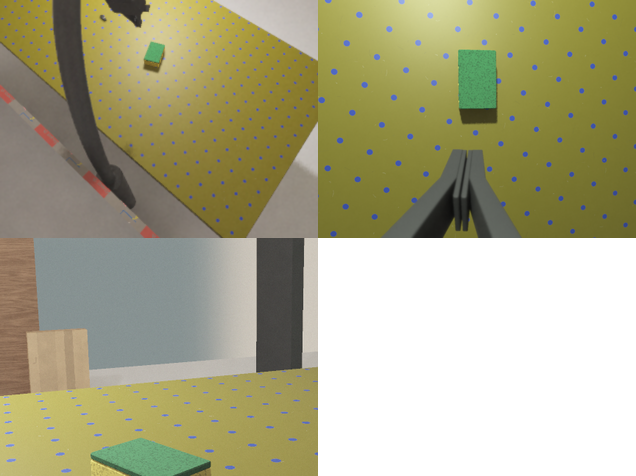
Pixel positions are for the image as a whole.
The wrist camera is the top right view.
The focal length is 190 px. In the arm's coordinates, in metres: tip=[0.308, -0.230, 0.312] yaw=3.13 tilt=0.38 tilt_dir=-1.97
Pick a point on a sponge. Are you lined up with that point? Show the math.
Sponge: at (477, 78)
Going straight down, the gripper lands at: (460, 127)
Offset right in the image ≈ 0.027 m
Offset up in the image ≈ 0.085 m
Image right, in the arm's axes = (cos(yaw), sin(yaw)) = (cos(3.13), sin(3.13)) = (-1.000, 0.012)
Image up, in the arm's axes = (-sin(yaw), cos(yaw)) = (-0.012, -1.000)
Move = offset right × image right + offset up × image up = 0.027 × (-1.000, 0.012) + 0.085 × (-0.012, -1.000) = (-0.028, -0.085) m
Goal = tip + move = (0.308, -0.230) + (-0.028, -0.085) = (0.280, -0.315) m
Distance to move = √((-0.028)² + (-0.085)²) = 0.089 m
Lined up (within 0.02 m)? 0.089 ≥ 0.02, so no
